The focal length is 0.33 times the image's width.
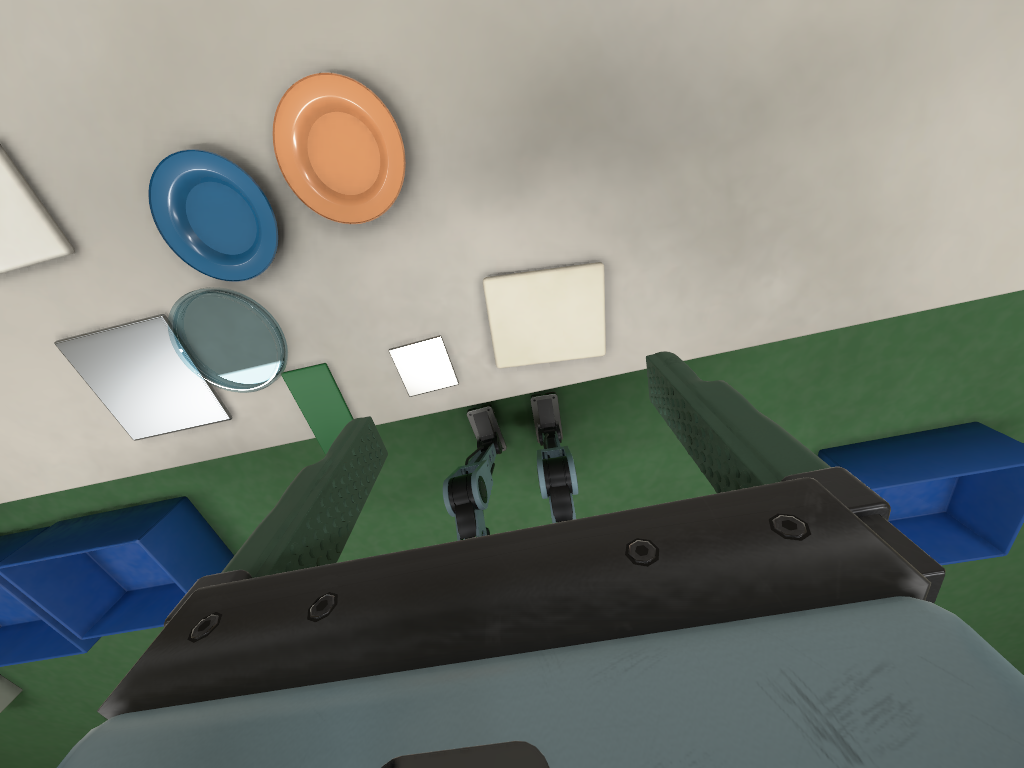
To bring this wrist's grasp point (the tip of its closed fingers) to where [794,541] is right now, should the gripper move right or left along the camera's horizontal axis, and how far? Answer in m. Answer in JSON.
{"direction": "right", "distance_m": 0.039}

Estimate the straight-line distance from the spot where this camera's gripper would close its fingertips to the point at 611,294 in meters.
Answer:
0.24

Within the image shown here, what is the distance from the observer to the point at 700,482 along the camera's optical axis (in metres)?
1.48

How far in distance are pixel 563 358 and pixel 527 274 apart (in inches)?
3.48

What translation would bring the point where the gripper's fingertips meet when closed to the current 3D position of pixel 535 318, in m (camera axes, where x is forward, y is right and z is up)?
(0.200, 0.023, 0.071)

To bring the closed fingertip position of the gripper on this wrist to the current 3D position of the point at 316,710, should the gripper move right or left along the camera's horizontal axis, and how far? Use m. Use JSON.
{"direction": "left", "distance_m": 0.023}

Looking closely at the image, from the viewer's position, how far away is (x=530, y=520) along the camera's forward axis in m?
1.56

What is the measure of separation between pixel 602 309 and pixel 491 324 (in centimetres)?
10.4

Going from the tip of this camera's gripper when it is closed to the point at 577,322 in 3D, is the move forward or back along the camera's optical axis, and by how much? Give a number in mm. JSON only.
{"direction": "forward", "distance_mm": 202}

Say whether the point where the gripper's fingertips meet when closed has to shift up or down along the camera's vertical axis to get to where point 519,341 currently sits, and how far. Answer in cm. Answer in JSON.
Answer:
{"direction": "up", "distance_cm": 5.0}

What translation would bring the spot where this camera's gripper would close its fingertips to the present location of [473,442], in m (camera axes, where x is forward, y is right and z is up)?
(1.238, -0.141, -0.207)

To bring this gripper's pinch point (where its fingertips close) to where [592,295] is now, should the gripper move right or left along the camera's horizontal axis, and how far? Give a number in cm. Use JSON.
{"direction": "right", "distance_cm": 7.4}

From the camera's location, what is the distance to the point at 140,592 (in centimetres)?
169.6

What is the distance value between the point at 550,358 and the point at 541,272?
3.26 inches

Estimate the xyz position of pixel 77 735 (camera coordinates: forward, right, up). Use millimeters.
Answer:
(2343, -2706, -2189)

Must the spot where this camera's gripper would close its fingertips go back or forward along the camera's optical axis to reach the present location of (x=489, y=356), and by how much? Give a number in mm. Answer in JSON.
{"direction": "forward", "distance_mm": 227}

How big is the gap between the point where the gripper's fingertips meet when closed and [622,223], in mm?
248

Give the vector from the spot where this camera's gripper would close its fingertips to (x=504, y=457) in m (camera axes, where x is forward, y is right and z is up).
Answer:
(1.269, -0.027, -0.268)

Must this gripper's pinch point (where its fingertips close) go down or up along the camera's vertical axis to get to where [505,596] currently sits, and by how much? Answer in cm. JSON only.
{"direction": "down", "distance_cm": 2.1}

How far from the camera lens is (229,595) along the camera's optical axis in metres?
0.07
